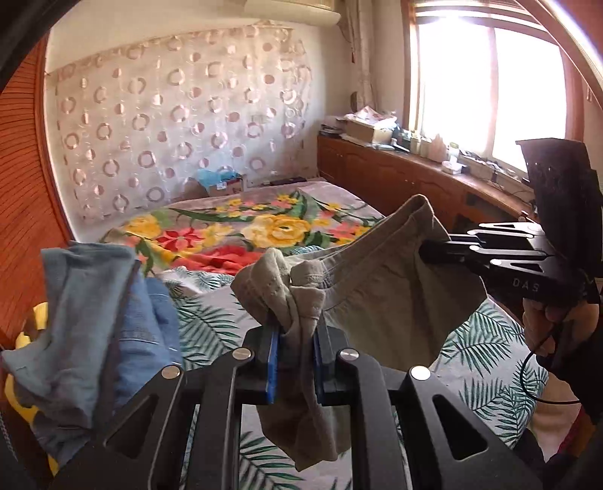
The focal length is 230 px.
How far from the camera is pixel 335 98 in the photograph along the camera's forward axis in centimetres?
189.2

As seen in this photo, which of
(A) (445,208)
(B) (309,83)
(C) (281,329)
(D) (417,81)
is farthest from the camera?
(B) (309,83)

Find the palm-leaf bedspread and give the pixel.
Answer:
(211, 320)

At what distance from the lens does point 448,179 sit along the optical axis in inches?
43.49

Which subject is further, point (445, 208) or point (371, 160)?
point (371, 160)

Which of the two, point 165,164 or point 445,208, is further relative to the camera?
point 165,164

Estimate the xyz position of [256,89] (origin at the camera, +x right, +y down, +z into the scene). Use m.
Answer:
(-0.326, -1.352, 1.551)

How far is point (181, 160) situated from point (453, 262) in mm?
1946

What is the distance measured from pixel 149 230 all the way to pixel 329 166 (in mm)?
1661

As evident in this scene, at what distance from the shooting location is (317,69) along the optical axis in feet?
5.436

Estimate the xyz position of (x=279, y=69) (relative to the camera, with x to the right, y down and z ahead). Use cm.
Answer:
(-14.2, -157.3, 151.7)

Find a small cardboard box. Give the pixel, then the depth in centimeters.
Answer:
(225, 185), 168.8 centimeters

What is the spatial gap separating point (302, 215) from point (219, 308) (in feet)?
2.808

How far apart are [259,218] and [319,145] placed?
1.363m

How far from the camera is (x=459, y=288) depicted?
0.455 ft

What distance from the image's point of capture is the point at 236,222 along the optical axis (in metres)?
1.079

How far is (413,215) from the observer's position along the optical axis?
0.444 ft

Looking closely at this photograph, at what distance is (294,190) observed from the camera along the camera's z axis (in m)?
1.385

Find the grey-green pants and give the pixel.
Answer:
(381, 302)

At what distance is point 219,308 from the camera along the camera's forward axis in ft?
1.086
